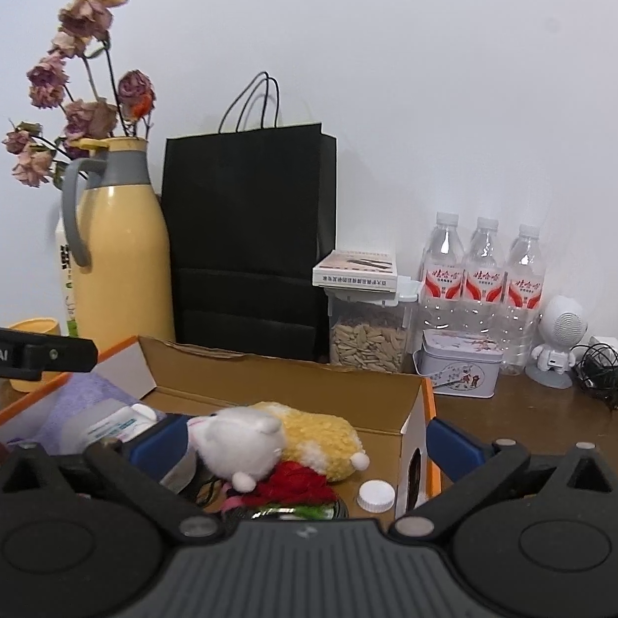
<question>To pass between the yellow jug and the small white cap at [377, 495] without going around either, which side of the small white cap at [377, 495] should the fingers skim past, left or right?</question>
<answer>left</answer>
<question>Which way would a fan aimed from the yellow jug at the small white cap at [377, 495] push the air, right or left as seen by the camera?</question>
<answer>right</answer>
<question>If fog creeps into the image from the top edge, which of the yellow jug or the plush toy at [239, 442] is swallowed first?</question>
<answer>the yellow jug</answer>
